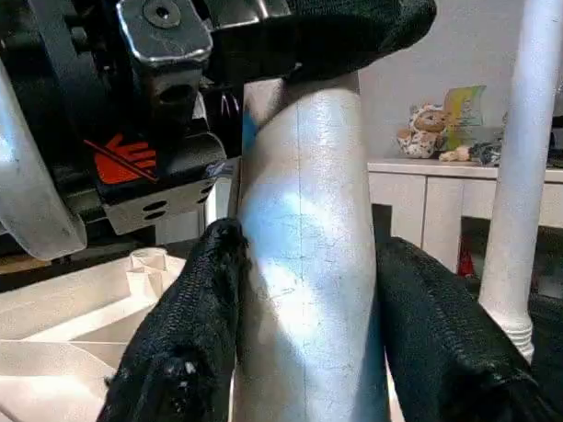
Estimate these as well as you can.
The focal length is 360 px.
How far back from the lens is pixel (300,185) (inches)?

About 4.4 in.

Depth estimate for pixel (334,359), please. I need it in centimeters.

About 9.4 cm.

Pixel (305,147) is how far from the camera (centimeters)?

About 11.6 cm.

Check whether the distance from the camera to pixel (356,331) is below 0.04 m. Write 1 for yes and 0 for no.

0

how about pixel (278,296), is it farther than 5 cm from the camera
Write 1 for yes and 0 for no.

1

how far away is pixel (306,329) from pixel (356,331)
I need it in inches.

About 0.5 in.

